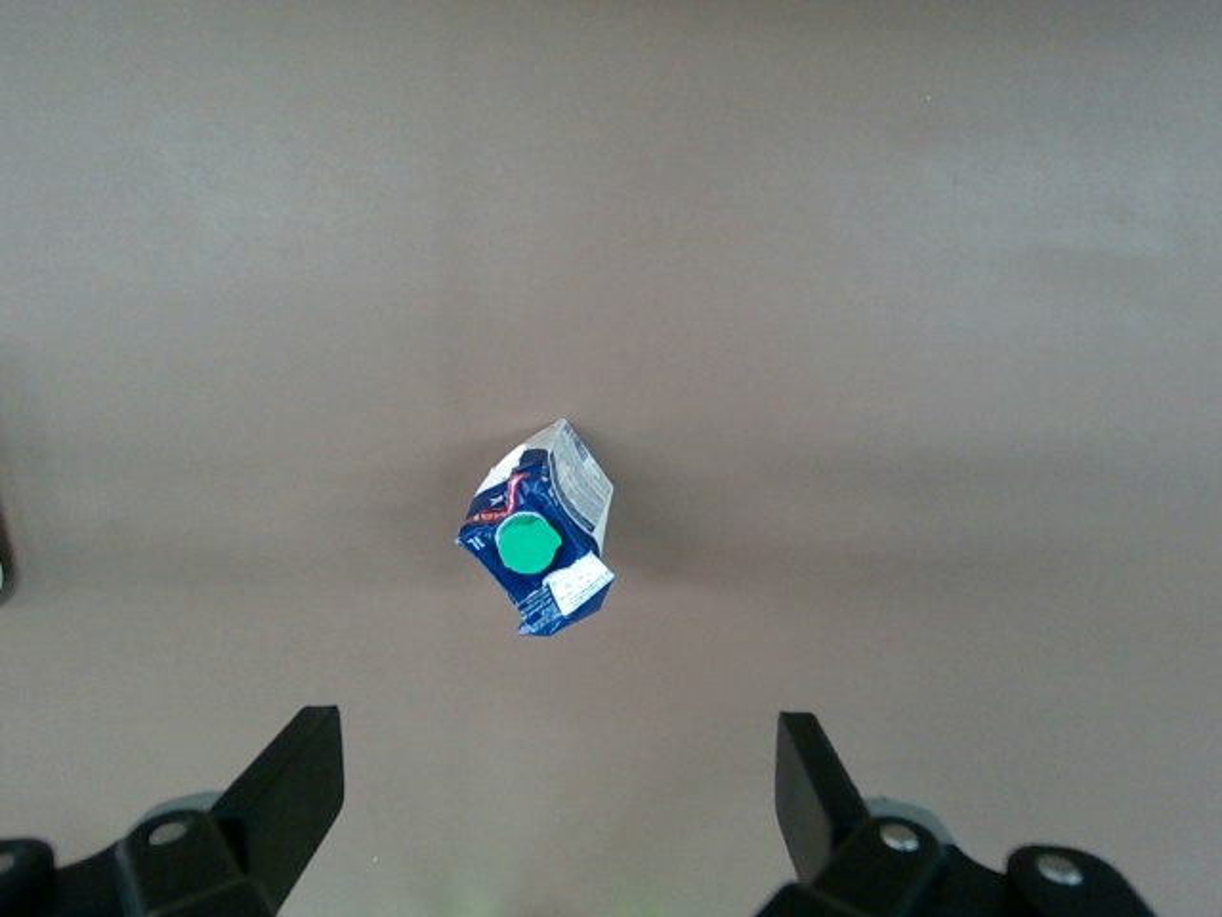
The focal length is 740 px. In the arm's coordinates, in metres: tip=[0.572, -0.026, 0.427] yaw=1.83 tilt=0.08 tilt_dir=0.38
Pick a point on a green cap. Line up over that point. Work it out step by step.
Green cap: at (527, 543)
Going straight down, the gripper lands at: (590, 433)
Offset right in the picture ≈ -0.031 m
Offset up in the picture ≈ -0.029 m
Picture right, in the arm's axes = (cos(yaw), sin(yaw)) = (cos(1.83), sin(1.83)) = (-0.256, 0.967)
Picture up, in the arm's axes = (-sin(yaw), cos(yaw)) = (-0.967, -0.256)
Move = offset right × picture right + offset up × picture up = -0.031 × (-0.256, 0.967) + (-0.029) × (-0.967, -0.256) = (0.036, -0.023) m
Goal = tip + move = (0.572, -0.026) + (0.036, -0.023) = (0.608, -0.049) m
Distance to move = √(0.036² + (-0.023)²) = 0.043 m
Lined up before the move (within 0.02 m)? 0.043 ≥ 0.02, so no
